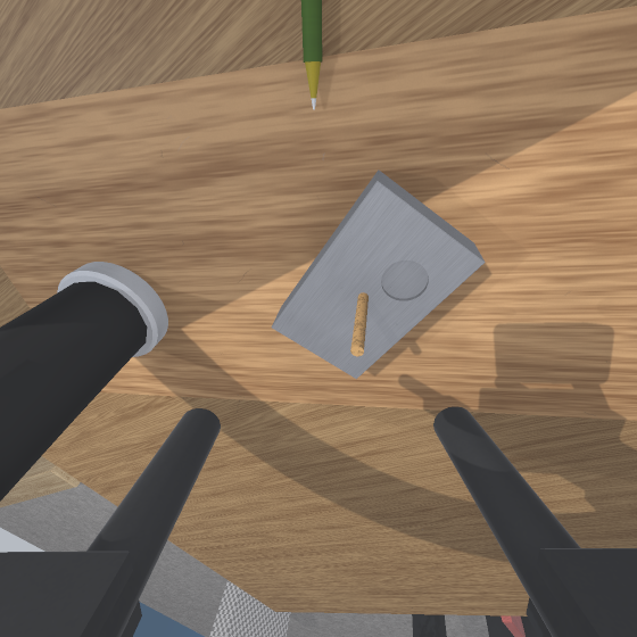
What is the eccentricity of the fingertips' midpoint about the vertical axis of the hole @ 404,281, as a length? 3.3 cm.
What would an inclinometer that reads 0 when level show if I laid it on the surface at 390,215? 0 degrees.
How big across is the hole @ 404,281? 2.9 cm.
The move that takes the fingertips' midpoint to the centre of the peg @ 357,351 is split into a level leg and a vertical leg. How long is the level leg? 2.6 cm.
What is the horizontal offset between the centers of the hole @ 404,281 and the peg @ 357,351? 2.8 cm.
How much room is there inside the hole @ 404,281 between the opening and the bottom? 0.3 cm.
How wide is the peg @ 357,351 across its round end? 0.7 cm.
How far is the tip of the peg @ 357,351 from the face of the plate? 5.6 cm.
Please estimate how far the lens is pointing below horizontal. 54 degrees.
